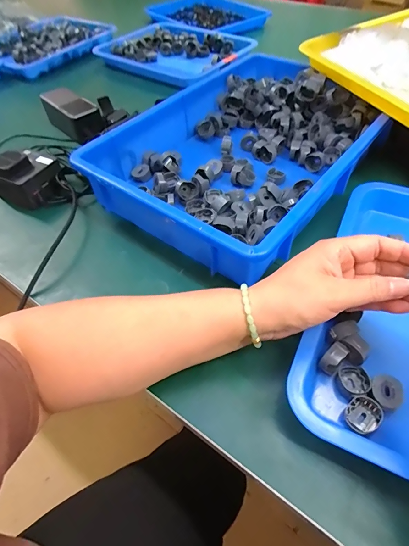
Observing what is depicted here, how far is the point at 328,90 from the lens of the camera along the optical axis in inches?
20.17

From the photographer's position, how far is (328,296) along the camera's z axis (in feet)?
0.839

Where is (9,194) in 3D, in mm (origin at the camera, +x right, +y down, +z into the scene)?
(-277, -112, 468)

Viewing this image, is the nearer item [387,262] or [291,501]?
[291,501]

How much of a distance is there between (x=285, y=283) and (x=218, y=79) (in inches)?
18.31

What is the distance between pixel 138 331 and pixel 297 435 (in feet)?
0.521

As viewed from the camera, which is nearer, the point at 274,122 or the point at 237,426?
the point at 237,426

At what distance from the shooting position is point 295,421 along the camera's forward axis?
283mm

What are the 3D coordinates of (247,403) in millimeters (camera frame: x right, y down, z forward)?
(39, 118, 297)

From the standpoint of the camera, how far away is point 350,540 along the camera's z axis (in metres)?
0.235

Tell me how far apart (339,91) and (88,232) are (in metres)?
0.442

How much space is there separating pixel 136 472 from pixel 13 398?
1.040 ft

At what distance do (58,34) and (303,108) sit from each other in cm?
72.6

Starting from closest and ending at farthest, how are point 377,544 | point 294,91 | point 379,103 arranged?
point 377,544, point 379,103, point 294,91

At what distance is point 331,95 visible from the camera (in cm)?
51.3

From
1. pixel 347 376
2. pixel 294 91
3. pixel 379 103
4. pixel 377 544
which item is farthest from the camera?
pixel 294 91

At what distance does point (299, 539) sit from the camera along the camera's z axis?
836mm

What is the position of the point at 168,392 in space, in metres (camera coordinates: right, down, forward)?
(-0.032, 0.107, 0.296)

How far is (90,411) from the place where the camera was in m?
0.985

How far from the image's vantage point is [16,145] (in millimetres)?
499

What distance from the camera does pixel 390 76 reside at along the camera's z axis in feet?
1.614

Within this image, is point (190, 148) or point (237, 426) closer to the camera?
point (237, 426)

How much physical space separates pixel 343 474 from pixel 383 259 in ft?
0.575
